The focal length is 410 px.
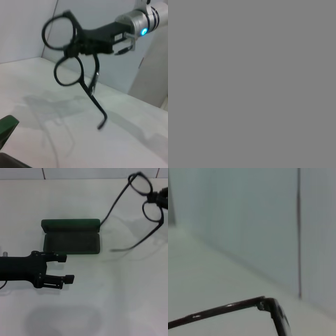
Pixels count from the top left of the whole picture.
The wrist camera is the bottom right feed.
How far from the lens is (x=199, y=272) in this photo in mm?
697

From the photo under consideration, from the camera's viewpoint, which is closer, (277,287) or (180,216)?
(277,287)

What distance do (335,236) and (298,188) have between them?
0.077 m

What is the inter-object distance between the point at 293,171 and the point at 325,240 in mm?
96

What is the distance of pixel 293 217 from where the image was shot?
55.2cm

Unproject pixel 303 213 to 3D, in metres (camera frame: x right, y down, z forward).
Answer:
(0.066, -0.049, 0.535)

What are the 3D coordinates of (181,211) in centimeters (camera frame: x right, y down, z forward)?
(-15.4, -8.9, 87.5)

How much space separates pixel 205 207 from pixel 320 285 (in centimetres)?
29.5

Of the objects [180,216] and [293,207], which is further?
[180,216]

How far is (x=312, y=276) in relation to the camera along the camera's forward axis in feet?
1.868

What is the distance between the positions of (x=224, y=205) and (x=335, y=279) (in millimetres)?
250

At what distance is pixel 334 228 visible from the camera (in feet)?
1.652

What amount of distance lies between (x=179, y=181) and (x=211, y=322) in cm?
37.4

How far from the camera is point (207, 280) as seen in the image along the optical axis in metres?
0.671

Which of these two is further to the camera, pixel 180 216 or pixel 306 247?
pixel 180 216

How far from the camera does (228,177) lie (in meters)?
0.652

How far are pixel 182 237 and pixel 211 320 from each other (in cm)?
29.9

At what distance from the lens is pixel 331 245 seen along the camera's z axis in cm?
51.9

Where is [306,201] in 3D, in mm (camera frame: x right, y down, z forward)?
(69, -64, 521)

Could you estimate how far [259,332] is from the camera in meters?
0.546

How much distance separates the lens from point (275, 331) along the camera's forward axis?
55.2cm
